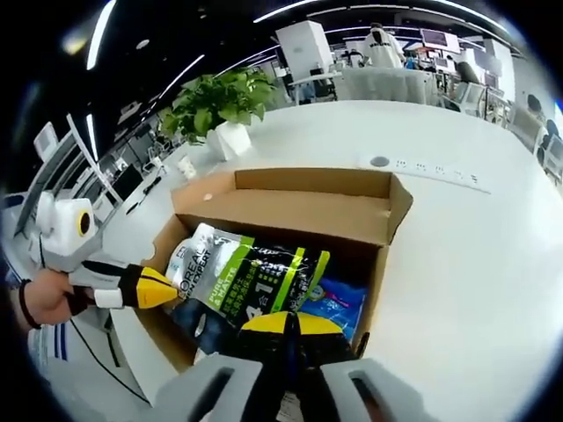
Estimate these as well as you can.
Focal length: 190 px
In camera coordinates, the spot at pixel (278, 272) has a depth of 5.5 inches.
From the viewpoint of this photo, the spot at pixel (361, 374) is 1.9 inches away.
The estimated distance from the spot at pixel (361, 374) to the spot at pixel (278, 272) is 4.0 inches.
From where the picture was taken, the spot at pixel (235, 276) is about 6.0 inches away.
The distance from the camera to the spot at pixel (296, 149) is 18.2 inches.
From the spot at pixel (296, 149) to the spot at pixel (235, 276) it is 15.9 inches.
